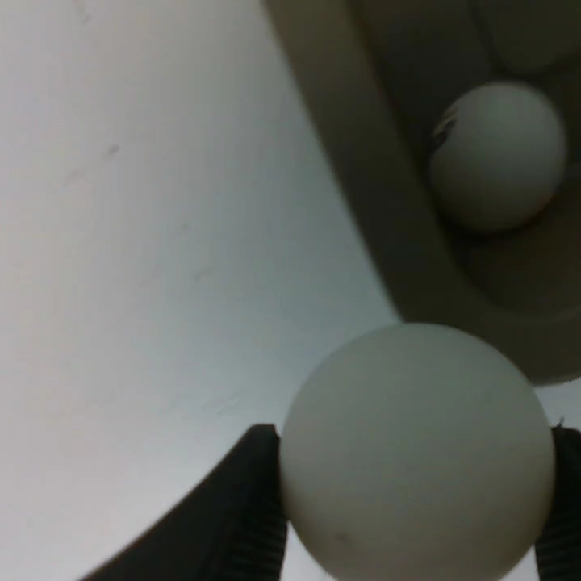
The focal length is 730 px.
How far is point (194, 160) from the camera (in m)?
0.22
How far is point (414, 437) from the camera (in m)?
0.10
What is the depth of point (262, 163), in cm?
22.6
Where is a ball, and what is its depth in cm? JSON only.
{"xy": [417, 457], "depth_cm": 9.6}
